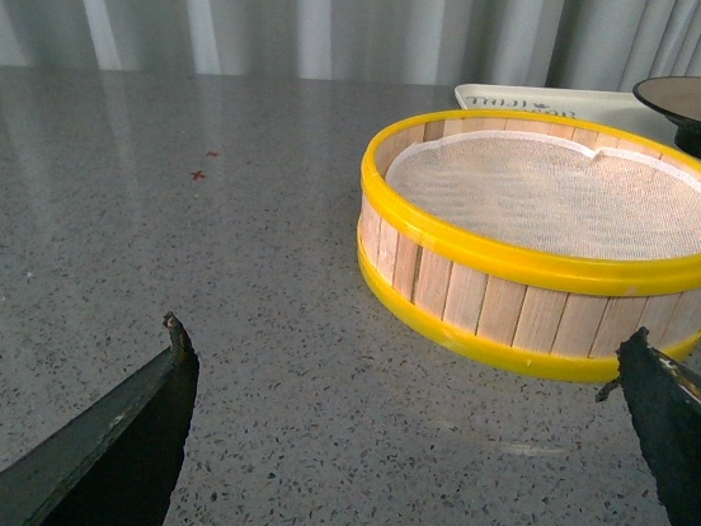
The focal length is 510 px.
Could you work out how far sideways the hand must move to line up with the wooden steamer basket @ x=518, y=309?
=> 6.2 centimeters right
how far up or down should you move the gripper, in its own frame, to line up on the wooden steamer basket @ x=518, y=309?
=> 6.5 centimeters down
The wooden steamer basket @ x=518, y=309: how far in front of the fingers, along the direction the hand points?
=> 10.3 centimeters
